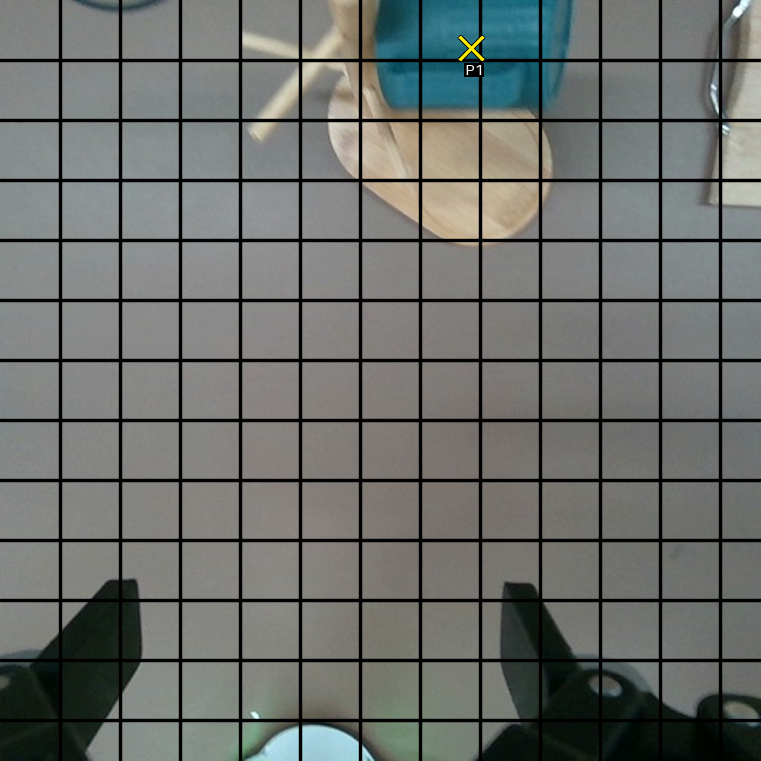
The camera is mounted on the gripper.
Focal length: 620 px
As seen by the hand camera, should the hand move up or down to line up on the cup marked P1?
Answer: up
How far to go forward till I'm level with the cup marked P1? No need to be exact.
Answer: approx. 20 centimeters
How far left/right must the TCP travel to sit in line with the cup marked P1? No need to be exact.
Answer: 7 centimeters to the right
